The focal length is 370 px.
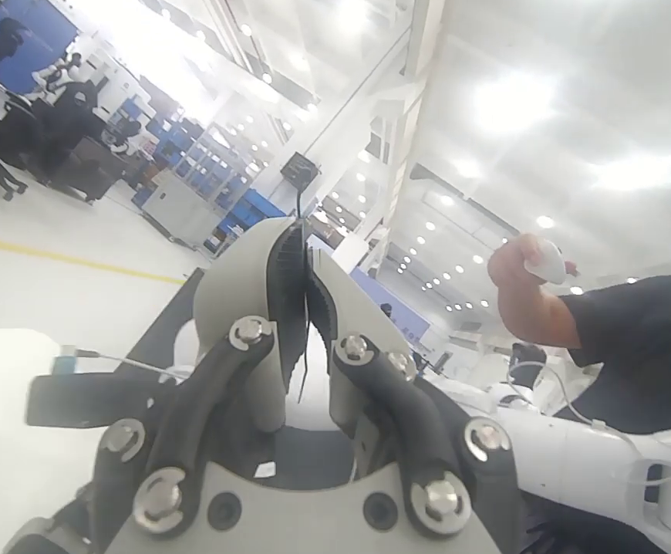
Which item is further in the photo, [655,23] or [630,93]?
[630,93]

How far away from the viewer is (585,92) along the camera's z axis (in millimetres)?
3743

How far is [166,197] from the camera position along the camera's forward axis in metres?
5.40

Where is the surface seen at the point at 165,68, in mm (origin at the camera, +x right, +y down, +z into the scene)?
(-3003, -3691, 6051)

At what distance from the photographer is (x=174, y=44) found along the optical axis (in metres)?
6.07

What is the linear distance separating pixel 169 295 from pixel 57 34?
3937 millimetres

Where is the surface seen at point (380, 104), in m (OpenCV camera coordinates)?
(0.641, -2.428, 5.104)

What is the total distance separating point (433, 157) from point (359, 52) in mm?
2057

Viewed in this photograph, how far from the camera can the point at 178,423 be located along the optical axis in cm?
7.1

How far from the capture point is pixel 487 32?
3797 mm

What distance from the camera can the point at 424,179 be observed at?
270.57 inches

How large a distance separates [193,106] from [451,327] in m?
6.23

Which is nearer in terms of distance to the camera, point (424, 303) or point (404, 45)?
point (404, 45)

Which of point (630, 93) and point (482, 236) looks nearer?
point (630, 93)

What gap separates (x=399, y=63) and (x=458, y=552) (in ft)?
18.02

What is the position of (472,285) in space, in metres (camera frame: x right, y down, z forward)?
(2.570, 0.147, 7.119)

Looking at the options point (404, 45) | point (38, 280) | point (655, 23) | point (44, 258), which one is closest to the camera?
point (38, 280)

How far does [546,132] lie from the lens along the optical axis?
4.44 meters

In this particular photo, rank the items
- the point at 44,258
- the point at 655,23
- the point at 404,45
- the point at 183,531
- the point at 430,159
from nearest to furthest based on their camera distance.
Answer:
the point at 183,531 < the point at 44,258 < the point at 655,23 < the point at 404,45 < the point at 430,159

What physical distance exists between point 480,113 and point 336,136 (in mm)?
1992

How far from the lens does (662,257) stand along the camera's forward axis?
486.1cm

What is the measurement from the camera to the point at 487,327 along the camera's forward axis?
6.84m

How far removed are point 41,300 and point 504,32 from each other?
15.345ft
